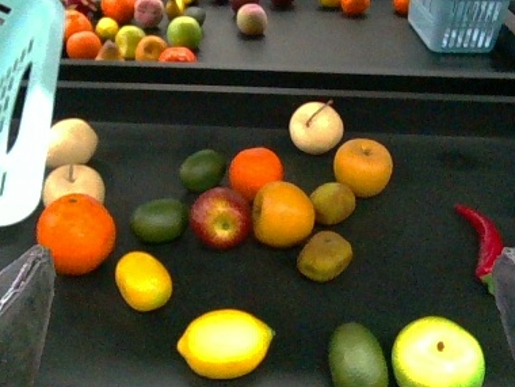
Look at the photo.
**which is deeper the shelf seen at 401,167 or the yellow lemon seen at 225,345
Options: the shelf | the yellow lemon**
the shelf

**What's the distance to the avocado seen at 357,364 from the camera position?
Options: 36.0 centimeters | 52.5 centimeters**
52.5 centimeters

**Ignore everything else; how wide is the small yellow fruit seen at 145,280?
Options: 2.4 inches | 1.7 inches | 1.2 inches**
2.4 inches

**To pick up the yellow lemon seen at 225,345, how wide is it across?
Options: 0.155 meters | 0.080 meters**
0.080 meters

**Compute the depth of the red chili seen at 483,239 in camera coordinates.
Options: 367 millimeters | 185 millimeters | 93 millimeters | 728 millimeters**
728 millimeters

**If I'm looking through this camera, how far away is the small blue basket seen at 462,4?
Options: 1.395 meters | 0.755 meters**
1.395 meters

